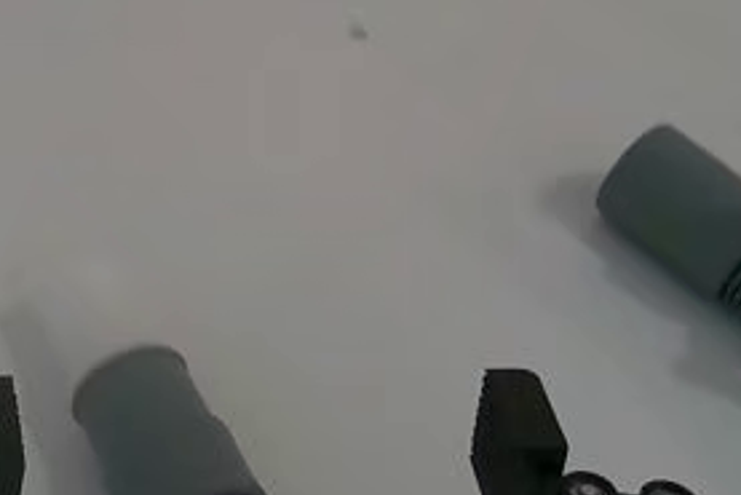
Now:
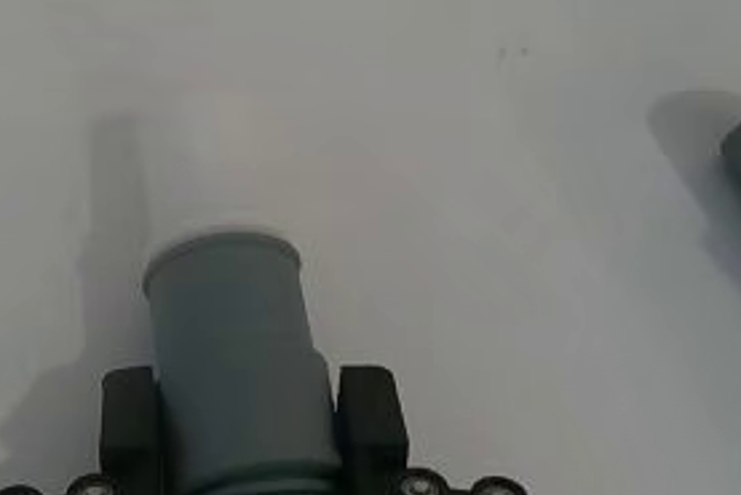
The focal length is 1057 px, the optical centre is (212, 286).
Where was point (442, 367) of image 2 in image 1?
[437, 392]
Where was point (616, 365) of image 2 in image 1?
[565, 367]
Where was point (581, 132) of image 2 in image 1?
[493, 218]
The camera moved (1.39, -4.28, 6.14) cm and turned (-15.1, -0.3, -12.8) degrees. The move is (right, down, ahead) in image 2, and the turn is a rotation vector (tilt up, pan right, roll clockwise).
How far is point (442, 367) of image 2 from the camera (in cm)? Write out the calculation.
Match in image 1: (437, 392)
Lens distortion: small
Without the rotation = (437, 392) rotated by (15.1, 0.3, 12.8) degrees = (445, 162)
Shift in y = 162 - 367 = -205 px
Pixels from centre = 162 - 286 = -124 px
Depth = (focal length · move down - pixels from centre · move ahead) / shift = (1057 · (-4.28) - (-124) · 6.14) / (-205) = (-4523.96 - (-761.36)) / (-205) = -3762.6 / (-205) = 18.4 cm
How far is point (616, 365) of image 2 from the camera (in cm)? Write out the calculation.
Match in image 1: (565, 367)
Lens distortion: small
Without the rotation = (565, 367) rotated by (15.1, 0.3, 12.8) degrees = (577, 167)
Shift in y = 167 - 365 = -198 px
Pixels from centre = 167 - 286 = -119 px
Depth = (focal length · move down - pixels from centre · move ahead) / shift = (1057 · (-4.28) - (-119) · 6.14) / (-198) = (-4523.96 - (-730.66)) / (-198) = -3793.3 / (-198) = 19.2 cm
